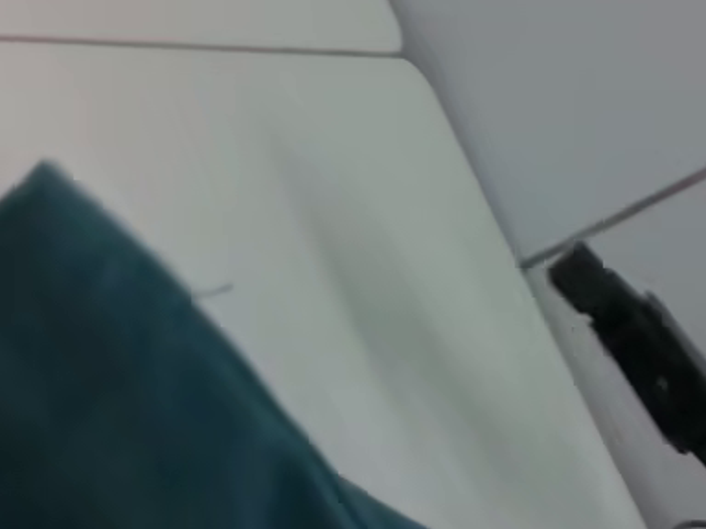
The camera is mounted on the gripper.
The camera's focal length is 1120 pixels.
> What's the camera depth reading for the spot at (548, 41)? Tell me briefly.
78.2 cm.
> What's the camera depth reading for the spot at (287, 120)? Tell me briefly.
66.4 cm.
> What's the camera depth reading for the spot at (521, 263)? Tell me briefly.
81.5 cm.
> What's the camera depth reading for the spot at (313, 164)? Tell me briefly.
66.4 cm.
